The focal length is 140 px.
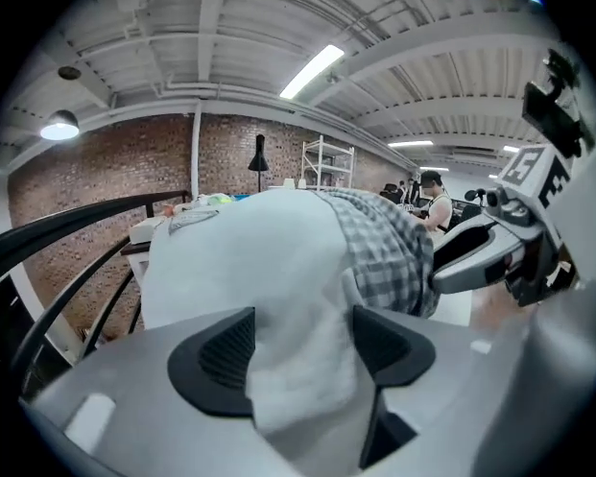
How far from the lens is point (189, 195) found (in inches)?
87.26

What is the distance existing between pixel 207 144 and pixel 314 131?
2.302m

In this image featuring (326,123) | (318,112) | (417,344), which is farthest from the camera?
(326,123)

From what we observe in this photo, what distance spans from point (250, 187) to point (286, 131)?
56.48 inches

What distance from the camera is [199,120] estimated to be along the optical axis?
5.854 feet

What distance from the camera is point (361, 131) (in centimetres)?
295.4

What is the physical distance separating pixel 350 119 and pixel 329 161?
136.0cm

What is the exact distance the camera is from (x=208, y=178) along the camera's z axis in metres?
2.293

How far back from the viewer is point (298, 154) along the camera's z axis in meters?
2.932

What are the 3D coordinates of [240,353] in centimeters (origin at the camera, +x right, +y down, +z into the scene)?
(-3.6, 7.0, 7.2)

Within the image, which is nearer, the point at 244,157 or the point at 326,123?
the point at 244,157

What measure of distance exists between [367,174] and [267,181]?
10.546 feet

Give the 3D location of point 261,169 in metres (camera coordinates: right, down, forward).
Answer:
(-0.226, -0.423, 0.832)

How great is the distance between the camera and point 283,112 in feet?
8.077

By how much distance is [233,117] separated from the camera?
2124 mm

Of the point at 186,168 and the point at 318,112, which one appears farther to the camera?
the point at 318,112

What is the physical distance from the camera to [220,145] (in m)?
2.202

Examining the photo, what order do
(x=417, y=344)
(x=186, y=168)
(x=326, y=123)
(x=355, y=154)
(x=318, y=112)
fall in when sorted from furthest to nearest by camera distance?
(x=355, y=154)
(x=326, y=123)
(x=318, y=112)
(x=186, y=168)
(x=417, y=344)

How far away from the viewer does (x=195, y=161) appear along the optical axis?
1991 millimetres

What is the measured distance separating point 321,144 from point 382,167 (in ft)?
10.889

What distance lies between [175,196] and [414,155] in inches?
267.23

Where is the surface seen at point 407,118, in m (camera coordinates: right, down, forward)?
(2.251, -2.525, 2.030)

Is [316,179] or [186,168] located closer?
[186,168]
